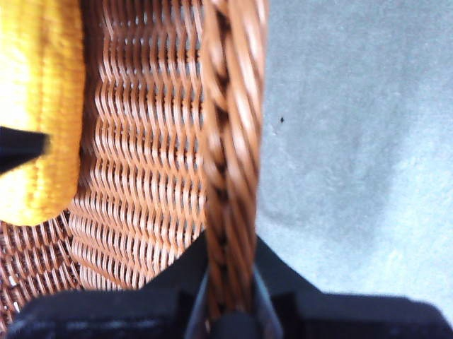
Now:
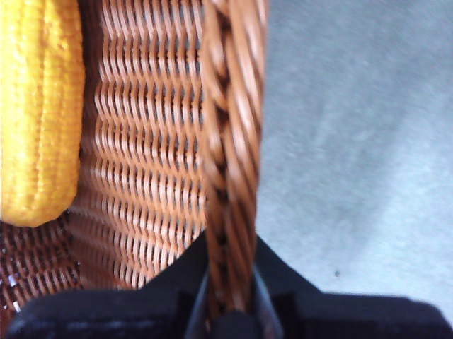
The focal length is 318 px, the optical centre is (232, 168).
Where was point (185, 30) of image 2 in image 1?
moved
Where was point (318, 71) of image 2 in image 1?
[349, 107]
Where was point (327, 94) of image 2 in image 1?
[360, 128]
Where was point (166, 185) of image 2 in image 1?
moved
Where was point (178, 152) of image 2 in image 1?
moved
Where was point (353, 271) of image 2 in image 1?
hidden
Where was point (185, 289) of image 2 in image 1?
on the gripper
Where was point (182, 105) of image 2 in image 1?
moved
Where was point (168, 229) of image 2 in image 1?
moved
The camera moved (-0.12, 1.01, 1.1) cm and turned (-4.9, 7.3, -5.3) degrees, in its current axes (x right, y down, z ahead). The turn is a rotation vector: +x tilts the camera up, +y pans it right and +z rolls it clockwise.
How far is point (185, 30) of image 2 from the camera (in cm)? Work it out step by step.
Same point in image 1: it moved, so can't triangulate
Depth ≈ 15.7 cm
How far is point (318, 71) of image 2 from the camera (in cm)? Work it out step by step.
Same point in image 1: (349, 107)
Lens distortion: small
Without the rotation = (349, 107) rotated by (4.9, -7.3, 5.3) degrees = (313, 90)
Disparity in y = 90 − 71 = 19 px
Pixels from centre = 90 − 168 = -78 px
Depth = (focal length × move down − pixels from centre × move ahead) ÷ disparity = (318 × 1.01 − (-78) × 1.1) ÷ 19 = (321.18 − (-85.8)) ÷ 19 = 406.98 ÷ 19 = 21.4 cm
